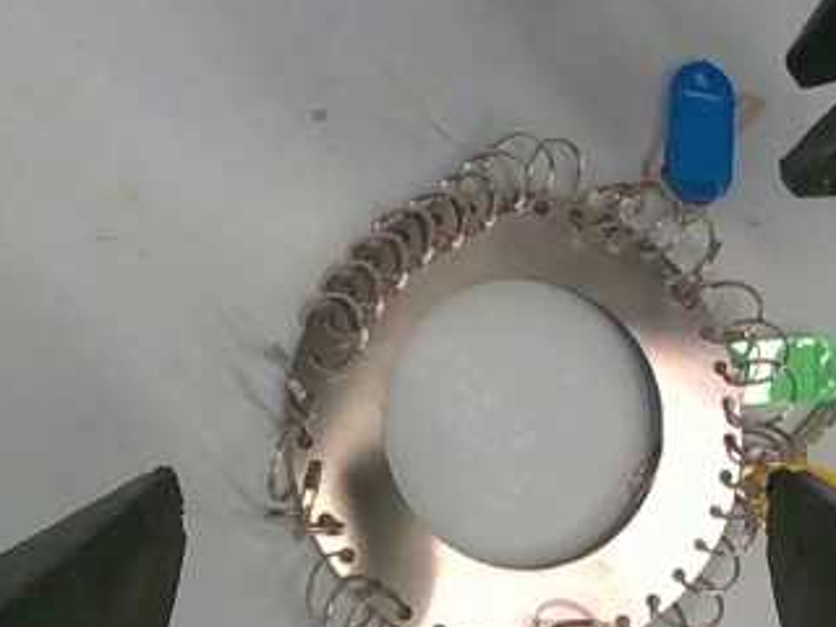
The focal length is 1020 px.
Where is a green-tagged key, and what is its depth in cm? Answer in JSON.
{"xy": [800, 369], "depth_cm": 33.2}
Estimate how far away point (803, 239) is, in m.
0.342
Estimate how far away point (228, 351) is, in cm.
28.3
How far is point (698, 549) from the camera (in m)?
0.315
